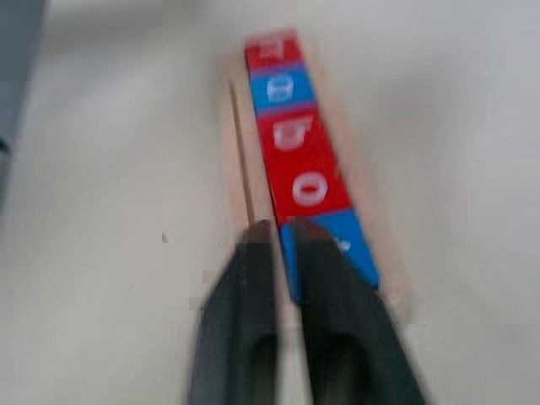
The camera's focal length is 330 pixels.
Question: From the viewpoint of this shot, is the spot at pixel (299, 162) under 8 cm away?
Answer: No

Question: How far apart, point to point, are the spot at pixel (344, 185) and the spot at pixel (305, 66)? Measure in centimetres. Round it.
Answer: 7 cm

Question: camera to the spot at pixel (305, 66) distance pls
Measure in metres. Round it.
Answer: 0.16 m

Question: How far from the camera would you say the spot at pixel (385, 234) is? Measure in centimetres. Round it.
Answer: 13 cm

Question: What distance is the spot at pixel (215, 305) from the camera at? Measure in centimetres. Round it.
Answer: 7 cm

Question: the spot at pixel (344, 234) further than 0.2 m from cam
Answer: No

